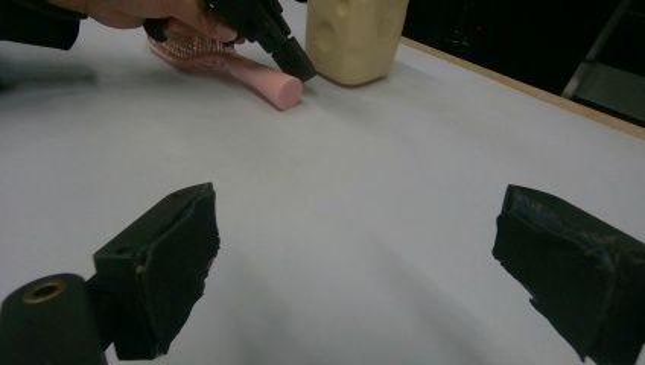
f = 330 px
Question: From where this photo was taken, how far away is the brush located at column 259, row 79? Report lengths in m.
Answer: It's roughly 0.309 m from the lens.

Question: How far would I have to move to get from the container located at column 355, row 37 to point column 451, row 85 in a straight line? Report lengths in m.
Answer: Approximately 0.144 m.

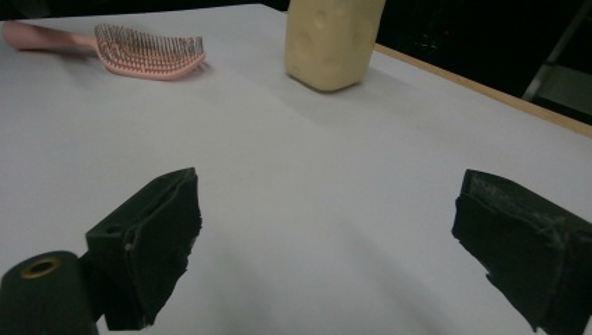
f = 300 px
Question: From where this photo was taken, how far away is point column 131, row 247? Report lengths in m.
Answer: It's roughly 0.061 m from the lens.

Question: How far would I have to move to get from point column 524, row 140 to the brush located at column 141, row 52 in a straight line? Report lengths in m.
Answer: Approximately 0.435 m.

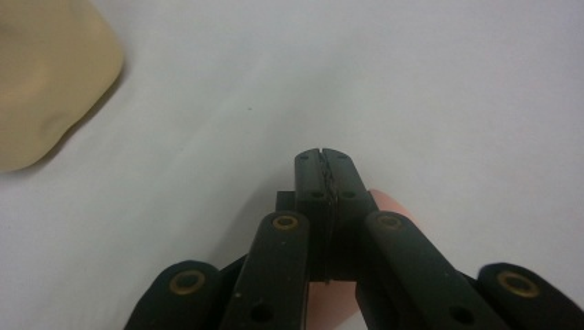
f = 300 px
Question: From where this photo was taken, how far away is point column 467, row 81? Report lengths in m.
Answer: It's roughly 0.142 m from the lens.

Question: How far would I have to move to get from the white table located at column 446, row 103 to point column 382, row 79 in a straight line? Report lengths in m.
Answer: Approximately 0.032 m.

